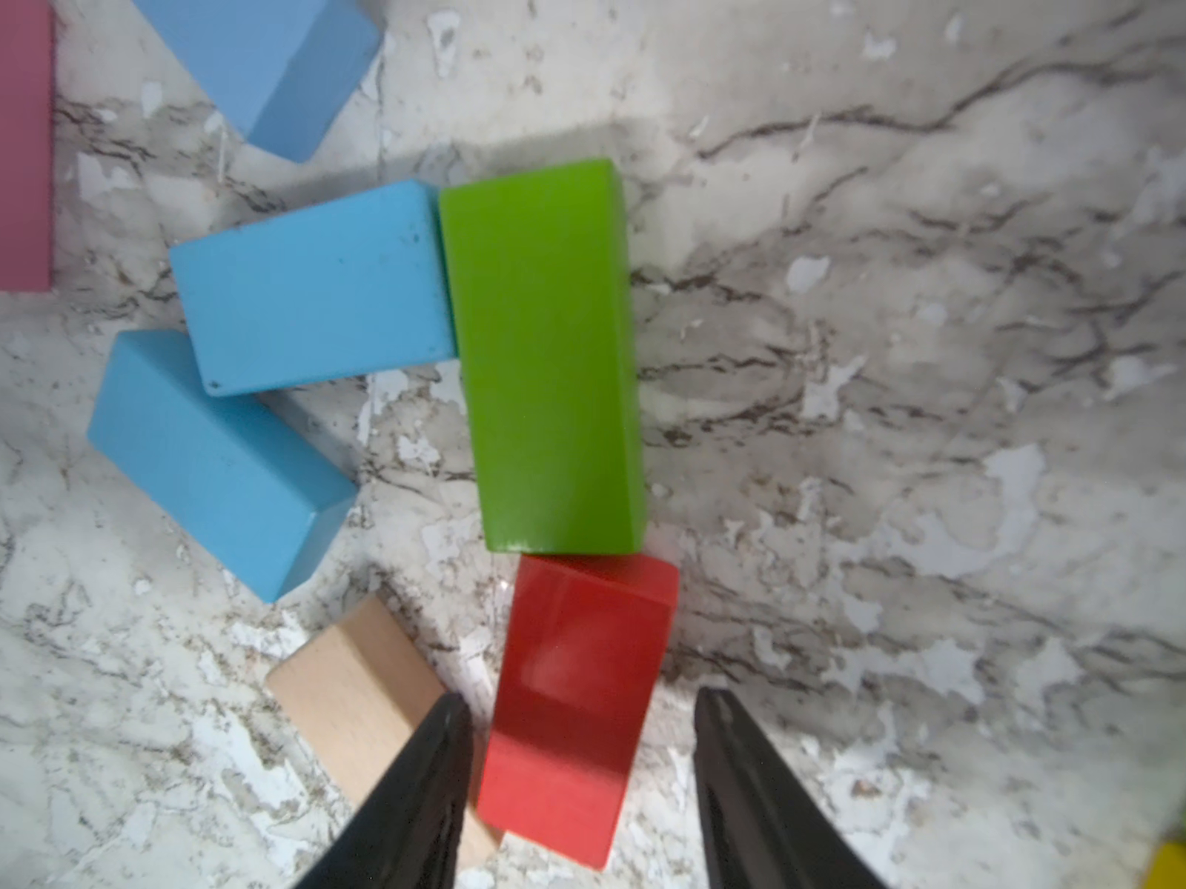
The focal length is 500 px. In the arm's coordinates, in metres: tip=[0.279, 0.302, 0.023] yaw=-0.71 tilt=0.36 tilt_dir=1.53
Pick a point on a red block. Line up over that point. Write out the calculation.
Red block: at (581, 638)
Going straight down, the gripper lands at: (575, 725)
Gap right in the picture ≈ 0.001 m
Gap up in the picture ≈ 0.018 m
Picture right, in the arm's axes = (cos(yaw), sin(yaw)) = (cos(-0.71), sin(-0.71)) = (0.758, -0.652)
Picture up, in the arm's axes = (-sin(yaw), cos(yaw)) = (0.652, 0.758)
Move = gap right × picture right + gap up × picture up = 0.001 × (0.758, -0.652) + 0.018 × (0.652, 0.758) = (0.012, 0.013) m
New position = tip + move = (0.279, 0.302) + (0.012, 0.013) = (0.291, 0.315) m
Distance to move = √(0.012² + 0.013²) = 0.018 m
Already lined up (within 0.02 m)? 0.018 < 0.02, so yes
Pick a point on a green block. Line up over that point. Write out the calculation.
Green block: at (544, 353)
Going straight down, the gripper lands at: (575, 725)
Gap right in the picture ≈ -0.005 m
Gap up in the picture ≈ 0.066 m
Picture right, in the arm's axes = (cos(yaw), sin(yaw)) = (cos(-0.71), sin(-0.71)) = (0.758, -0.652)
Picture up, in the arm's axes = (-sin(yaw), cos(yaw)) = (0.652, 0.758)
Move = gap right × picture right + gap up × picture up = -0.005 × (0.758, -0.652) + 0.066 × (0.652, 0.758) = (0.039, 0.053) m
New position = tip + move = (0.279, 0.302) + (0.039, 0.053) = (0.318, 0.355) m
Distance to move = √(0.039² + 0.053²) = 0.066 m
Already lined up (within 0.02 m)? 0.066 ≥ 0.02, so no
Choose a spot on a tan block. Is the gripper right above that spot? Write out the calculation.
Tan block: at (351, 687)
Going straight down, the gripper lands at: (575, 725)
Gap right in the picture ≈ -0.051 m
Gap up in the picture ≈ -0.003 m
Picture right, in the arm's axes = (cos(yaw), sin(yaw)) = (cos(-0.71), sin(-0.71)) = (0.758, -0.652)
Picture up, in the arm's axes = (-sin(yaw), cos(yaw)) = (0.652, 0.758)
Move = gap right × picture right + gap up × picture up = -0.051 × (0.758, -0.652) + (-0.003) × (0.652, 0.758) = (-0.041, 0.031) m
New position = tip + move = (0.279, 0.302) + (-0.041, 0.031) = (0.238, 0.333) m
Distance to move = √((-0.041)² + 0.031²) = 0.051 m
Lined up (within 0.02 m)? 0.051 ≥ 0.02, so no
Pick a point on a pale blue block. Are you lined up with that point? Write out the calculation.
Pale blue block: at (273, 61)
Going straight down, the gripper lands at: (575, 725)
Gap right in the picture ≈ -0.053 m
Gap up in the picture ≈ 0.110 m
Picture right, in the arm's axes = (cos(yaw), sin(yaw)) = (cos(-0.71), sin(-0.71)) = (0.758, -0.652)
Picture up, in the arm's axes = (-sin(yaw), cos(yaw)) = (0.652, 0.758)
Move = gap right × picture right + gap up × picture up = -0.053 × (0.758, -0.652) + 0.110 × (0.652, 0.758) = (0.032, 0.118) m
New position = tip + move = (0.279, 0.302) + (0.032, 0.118) = (0.311, 0.420) m
Distance to move = √(0.032² + 0.118²) = 0.122 m
Lined up (within 0.02 m)? 0.122 ≥ 0.02, so no
